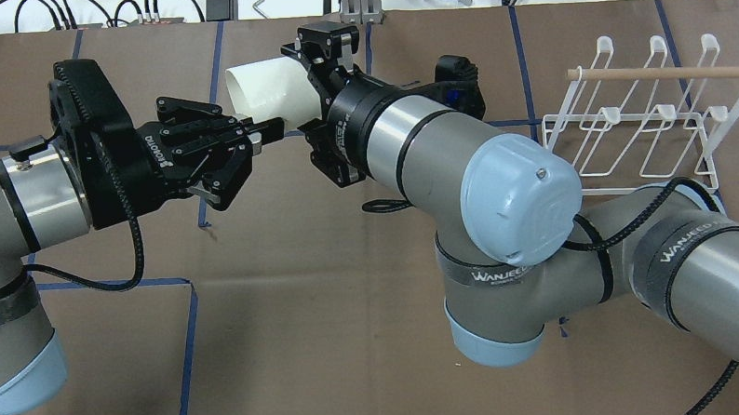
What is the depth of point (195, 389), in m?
0.83
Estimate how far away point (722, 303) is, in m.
0.39
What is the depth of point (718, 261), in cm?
40.8
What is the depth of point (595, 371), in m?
0.81
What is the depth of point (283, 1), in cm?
121.3
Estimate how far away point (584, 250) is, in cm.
48.3
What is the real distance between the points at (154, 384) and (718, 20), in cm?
102.2
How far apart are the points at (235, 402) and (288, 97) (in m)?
0.41
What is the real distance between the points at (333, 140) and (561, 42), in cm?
66.6
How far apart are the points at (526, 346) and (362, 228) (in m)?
0.44
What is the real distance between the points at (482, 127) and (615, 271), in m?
0.15
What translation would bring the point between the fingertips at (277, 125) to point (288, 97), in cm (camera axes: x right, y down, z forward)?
1.1, -2.3, -1.0
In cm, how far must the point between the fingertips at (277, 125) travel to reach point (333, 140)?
9.0
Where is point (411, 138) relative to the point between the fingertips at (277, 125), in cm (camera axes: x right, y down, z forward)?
11.1, 4.3, -14.1
